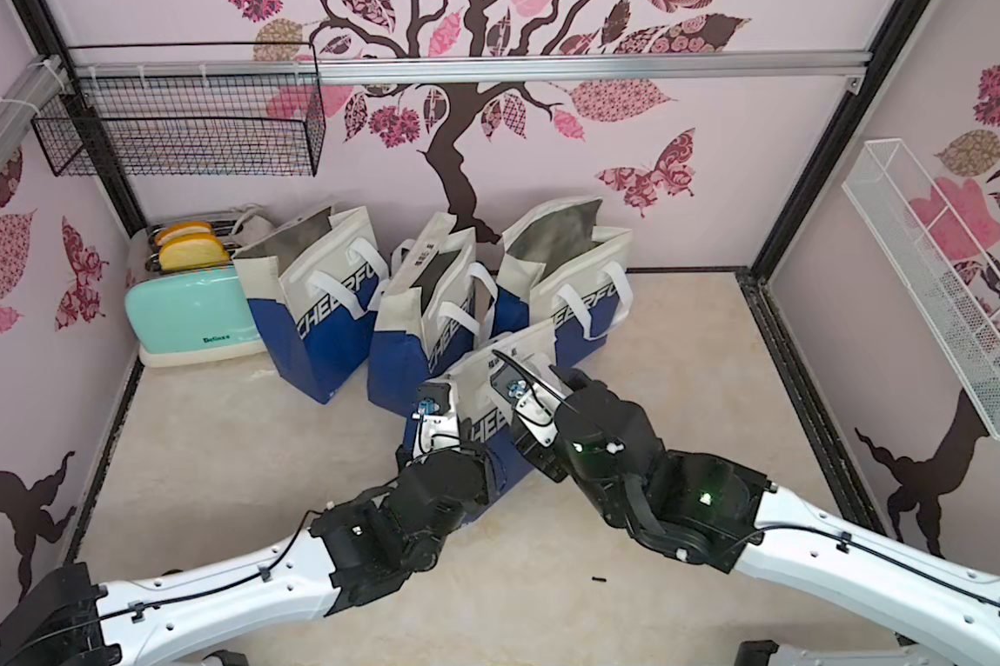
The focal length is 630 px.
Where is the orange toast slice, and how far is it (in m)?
(174, 229), 1.026 m
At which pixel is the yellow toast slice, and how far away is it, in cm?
(185, 252), 99.7 cm
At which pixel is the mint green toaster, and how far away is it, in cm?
(174, 316), 99.7 cm
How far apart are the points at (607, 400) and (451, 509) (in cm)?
16.6
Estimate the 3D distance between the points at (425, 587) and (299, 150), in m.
0.620
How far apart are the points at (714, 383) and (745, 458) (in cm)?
14.5
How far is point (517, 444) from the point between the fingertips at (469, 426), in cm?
13.2
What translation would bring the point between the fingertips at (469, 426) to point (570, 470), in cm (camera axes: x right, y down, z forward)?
8.4, 1.5, -17.9
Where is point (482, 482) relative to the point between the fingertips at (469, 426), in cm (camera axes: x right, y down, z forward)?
0.1, 2.1, -19.8
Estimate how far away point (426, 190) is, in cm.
114.6
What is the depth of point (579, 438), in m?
0.499
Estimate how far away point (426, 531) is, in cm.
57.3
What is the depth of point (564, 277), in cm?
89.8
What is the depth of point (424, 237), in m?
0.913
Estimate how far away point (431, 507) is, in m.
0.547
